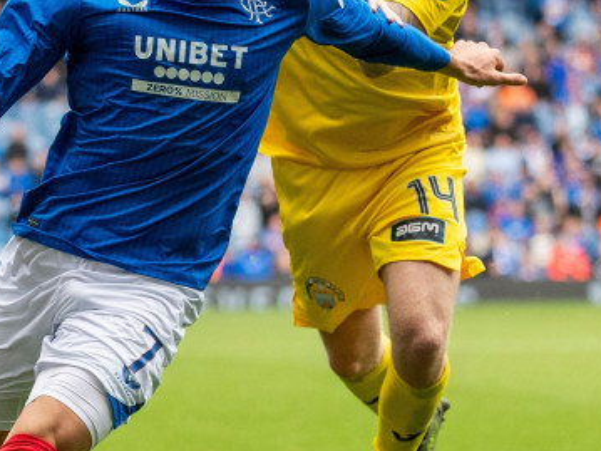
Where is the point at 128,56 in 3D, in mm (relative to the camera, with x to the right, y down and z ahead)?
(-504, -495, 5334)

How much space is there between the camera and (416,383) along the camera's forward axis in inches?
264

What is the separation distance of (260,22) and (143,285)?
87 centimetres

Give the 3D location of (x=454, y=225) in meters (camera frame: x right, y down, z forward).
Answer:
(0.59, 0.00, 6.96)

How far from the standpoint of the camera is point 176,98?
212 inches

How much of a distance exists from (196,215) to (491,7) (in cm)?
2386

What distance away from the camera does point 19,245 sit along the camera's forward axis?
5.53 m

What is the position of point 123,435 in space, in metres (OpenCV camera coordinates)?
(-1.17, 1.38, 12.18)

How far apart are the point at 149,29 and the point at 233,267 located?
63.4ft

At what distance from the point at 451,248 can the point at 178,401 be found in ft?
24.0

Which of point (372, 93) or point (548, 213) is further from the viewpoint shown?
point (548, 213)

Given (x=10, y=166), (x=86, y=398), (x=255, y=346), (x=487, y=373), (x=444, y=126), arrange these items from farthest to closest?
1. (x=10, y=166)
2. (x=255, y=346)
3. (x=487, y=373)
4. (x=444, y=126)
5. (x=86, y=398)

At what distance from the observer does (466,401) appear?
1373 centimetres

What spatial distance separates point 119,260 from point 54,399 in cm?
53

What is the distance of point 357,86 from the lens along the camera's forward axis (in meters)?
6.95

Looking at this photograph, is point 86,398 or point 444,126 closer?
point 86,398

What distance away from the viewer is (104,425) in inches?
203

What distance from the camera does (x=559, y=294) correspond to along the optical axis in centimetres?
2468

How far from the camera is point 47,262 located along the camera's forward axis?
17.9 ft

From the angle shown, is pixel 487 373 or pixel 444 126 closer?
pixel 444 126

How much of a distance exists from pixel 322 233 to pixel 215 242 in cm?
158

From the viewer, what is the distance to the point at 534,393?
1425cm

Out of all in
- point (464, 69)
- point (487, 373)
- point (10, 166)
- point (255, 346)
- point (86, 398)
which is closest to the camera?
point (86, 398)
